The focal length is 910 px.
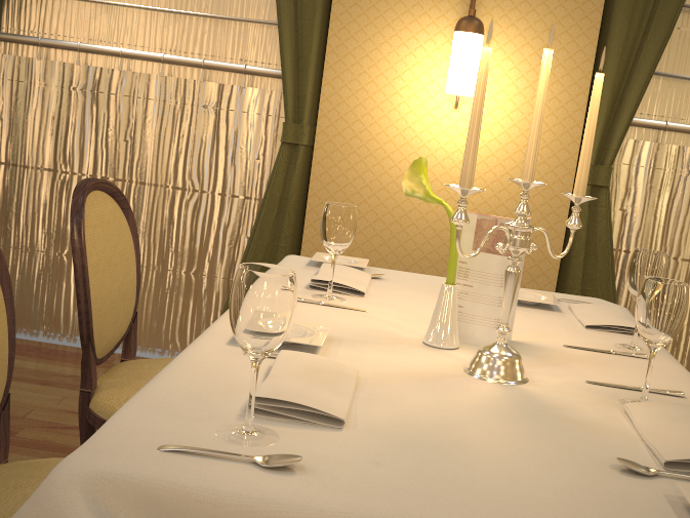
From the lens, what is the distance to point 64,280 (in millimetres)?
4156

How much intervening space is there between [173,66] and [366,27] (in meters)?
0.91

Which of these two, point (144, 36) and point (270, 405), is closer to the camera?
point (270, 405)

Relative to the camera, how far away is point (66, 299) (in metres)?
4.17

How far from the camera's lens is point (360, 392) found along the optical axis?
1472mm

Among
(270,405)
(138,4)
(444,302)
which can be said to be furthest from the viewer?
(138,4)

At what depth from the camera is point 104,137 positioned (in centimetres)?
405

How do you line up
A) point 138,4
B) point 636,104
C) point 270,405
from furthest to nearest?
1. point 138,4
2. point 636,104
3. point 270,405

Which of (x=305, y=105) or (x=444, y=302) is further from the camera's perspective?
(x=305, y=105)

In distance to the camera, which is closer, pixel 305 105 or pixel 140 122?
pixel 305 105

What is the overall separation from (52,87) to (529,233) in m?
3.00

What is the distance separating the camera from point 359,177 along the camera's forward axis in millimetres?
3794

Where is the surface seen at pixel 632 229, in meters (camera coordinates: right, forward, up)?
(1.24, 3.90, 0.13)

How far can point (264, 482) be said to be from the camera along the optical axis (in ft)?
3.51

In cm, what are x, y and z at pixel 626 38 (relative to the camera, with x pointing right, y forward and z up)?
(113, 363, 89)

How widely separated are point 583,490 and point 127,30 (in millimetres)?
3379

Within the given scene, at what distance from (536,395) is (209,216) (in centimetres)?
268

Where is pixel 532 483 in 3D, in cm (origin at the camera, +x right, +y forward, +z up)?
(24, 118, -29)

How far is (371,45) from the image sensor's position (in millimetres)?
3710

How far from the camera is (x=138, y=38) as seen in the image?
4.02 m

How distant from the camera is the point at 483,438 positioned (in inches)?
52.2

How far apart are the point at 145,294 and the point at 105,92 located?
91cm

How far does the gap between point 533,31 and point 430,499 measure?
114 inches
